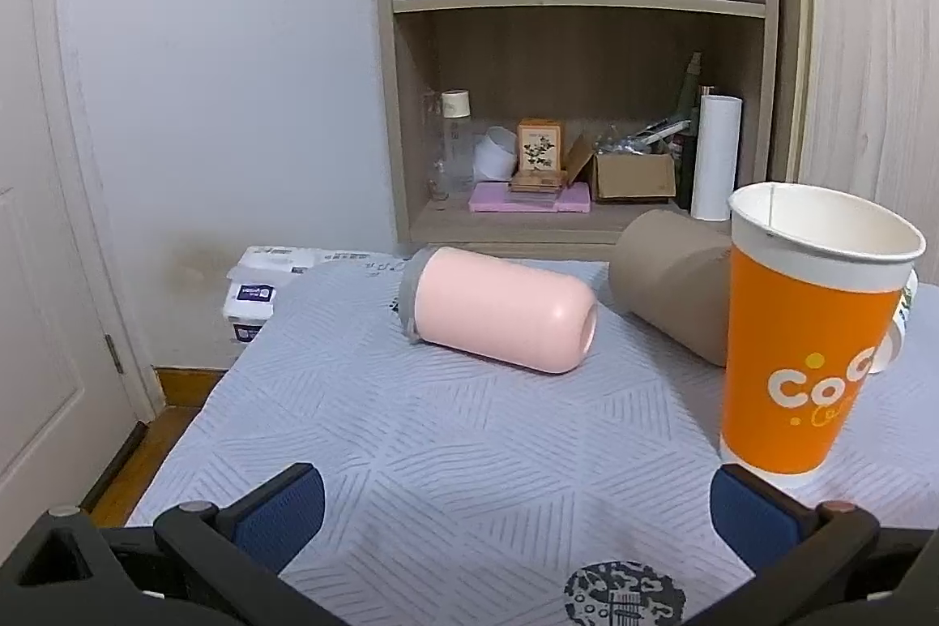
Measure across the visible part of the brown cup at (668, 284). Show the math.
Actual span ≈ 7.5 cm
Opposite edges: (665, 334), (673, 212)
Span in the image = √((673 − 665)² + (334 − 212)²) = 122 px
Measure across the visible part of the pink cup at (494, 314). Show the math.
Actual span ≈ 5.6 cm
Opposite edges: (484, 358), (509, 260)
Span in the image = √((509 − 484)² + (358 − 260)²) = 101 px
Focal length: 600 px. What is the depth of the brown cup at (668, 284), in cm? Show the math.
Distance from the camera = focal length × actual span / span in the image = 600 × 7.5 / 122 = 36.9 cm
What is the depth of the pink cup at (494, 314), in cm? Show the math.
Distance from the camera = focal length × actual span / span in the image = 600 × 5.6 / 101 = 33.3 cm
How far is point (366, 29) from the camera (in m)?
0.905
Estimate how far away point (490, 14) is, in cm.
83.3
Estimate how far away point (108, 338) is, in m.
1.160
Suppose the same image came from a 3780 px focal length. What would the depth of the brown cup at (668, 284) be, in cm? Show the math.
Distance from the camera = focal length × actual span / span in the image = 3780 × 7.5 / 122 = 232.4 cm
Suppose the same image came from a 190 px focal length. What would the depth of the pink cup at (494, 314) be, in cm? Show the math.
Distance from the camera = focal length × actual span / span in the image = 190 × 5.6 / 101 = 10.5 cm
